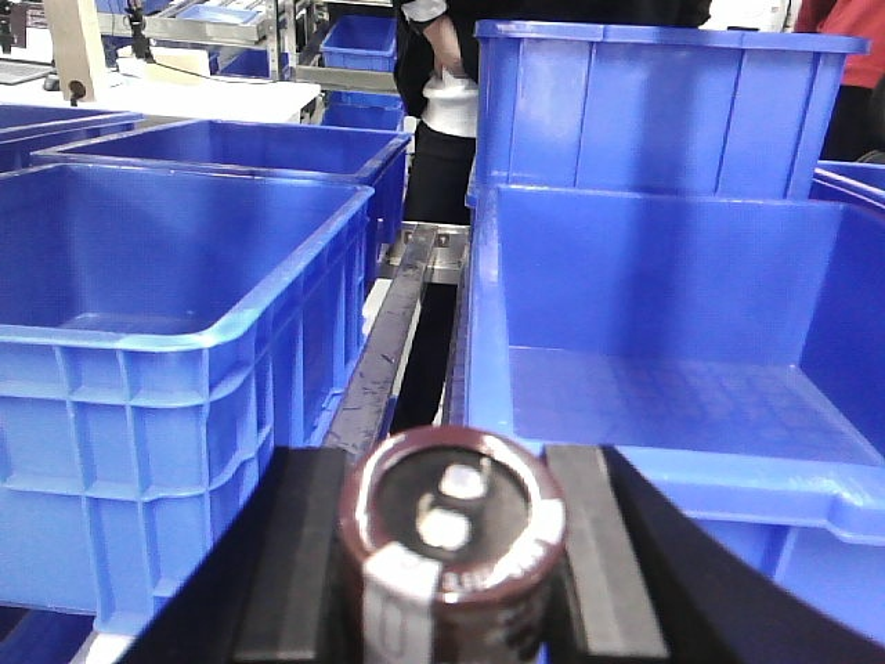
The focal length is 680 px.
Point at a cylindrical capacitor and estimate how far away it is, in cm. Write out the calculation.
Position in the image: (452, 515)
Opposite edges: (343, 545), (563, 545)
Span in the image = 563 - 343 = 220 px
Real span ≈ 2.7 cm
Depth = focal length · real span / span in the image = 680 · 2.7 / 220 = 8.3 cm
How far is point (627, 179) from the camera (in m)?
0.64
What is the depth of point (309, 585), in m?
0.08
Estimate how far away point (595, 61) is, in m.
0.61
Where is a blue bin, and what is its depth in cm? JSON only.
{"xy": [183, 307], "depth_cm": 68.8}
